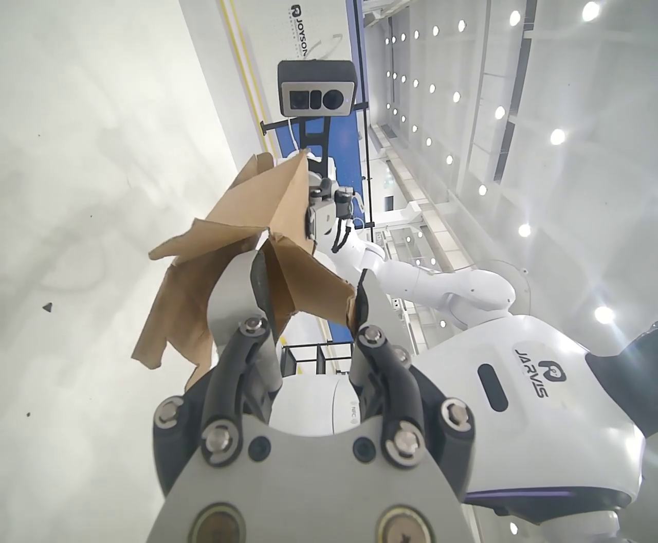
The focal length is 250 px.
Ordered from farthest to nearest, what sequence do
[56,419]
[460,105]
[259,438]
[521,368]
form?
1. [460,105]
2. [521,368]
3. [56,419]
4. [259,438]

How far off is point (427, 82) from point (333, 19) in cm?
503.9

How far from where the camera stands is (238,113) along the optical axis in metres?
2.18

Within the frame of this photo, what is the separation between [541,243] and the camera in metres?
3.85

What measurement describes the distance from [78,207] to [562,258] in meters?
5.21

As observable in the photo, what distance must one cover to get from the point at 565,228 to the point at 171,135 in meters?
5.02

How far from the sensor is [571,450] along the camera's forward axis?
0.26 meters

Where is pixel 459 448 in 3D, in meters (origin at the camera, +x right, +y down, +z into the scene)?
(0.038, 0.045, 0.061)

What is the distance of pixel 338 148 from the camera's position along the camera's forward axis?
108.16 inches

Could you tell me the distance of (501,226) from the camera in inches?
180.12

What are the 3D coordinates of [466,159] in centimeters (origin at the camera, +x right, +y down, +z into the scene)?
(324.9, -248.2, 509.1)

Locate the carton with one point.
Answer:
[232, 246]

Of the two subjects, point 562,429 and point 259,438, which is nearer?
point 259,438

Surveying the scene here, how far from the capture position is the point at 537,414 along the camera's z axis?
0.946ft

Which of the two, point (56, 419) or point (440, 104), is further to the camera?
point (440, 104)

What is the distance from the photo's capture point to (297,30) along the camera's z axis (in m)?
2.10

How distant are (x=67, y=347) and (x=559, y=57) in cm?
544.8

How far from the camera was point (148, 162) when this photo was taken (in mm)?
324
